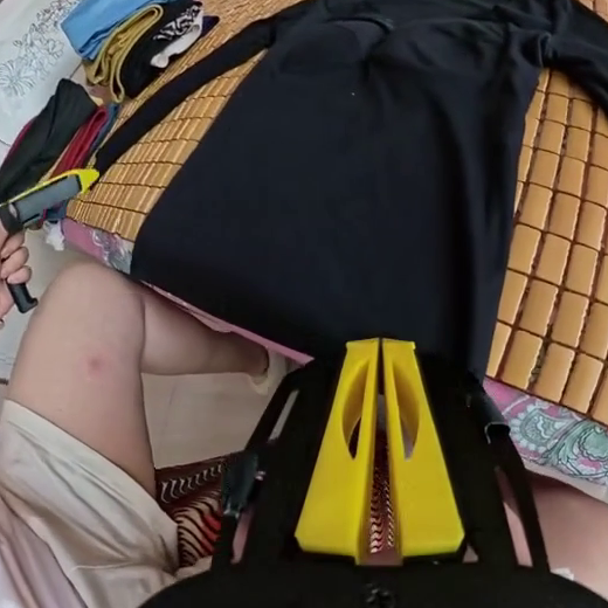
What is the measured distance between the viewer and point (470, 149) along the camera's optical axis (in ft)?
0.746

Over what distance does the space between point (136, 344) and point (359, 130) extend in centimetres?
39.1

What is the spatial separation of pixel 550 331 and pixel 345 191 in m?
0.195

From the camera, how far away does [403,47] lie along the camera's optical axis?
0.916ft

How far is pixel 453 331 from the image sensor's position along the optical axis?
0.208 m

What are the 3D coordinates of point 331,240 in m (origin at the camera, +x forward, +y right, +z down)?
(0.267, 0.021, -0.052)

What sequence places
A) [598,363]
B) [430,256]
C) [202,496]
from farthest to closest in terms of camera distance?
[202,496] > [430,256] > [598,363]

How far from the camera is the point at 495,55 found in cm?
23.6

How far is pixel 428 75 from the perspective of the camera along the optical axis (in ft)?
0.856

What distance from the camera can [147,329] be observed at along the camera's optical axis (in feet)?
1.581

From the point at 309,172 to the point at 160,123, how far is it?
13.69 inches

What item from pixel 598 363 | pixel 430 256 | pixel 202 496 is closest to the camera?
pixel 598 363

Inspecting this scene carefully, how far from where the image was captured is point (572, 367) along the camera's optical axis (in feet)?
0.516

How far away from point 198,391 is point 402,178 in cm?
92.6

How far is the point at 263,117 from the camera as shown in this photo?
1.129 feet

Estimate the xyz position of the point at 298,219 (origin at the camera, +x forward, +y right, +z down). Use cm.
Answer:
(28.6, -0.6, -7.4)

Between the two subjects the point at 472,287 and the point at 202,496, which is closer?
the point at 472,287

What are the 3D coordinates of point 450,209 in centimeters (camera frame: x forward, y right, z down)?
(22.5, 10.7, -7.3)

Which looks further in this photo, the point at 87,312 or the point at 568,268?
the point at 87,312

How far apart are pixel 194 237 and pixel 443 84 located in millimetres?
289

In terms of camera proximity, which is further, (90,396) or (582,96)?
(90,396)

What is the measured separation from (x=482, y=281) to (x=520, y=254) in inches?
1.41

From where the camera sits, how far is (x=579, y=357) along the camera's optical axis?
0.512 ft
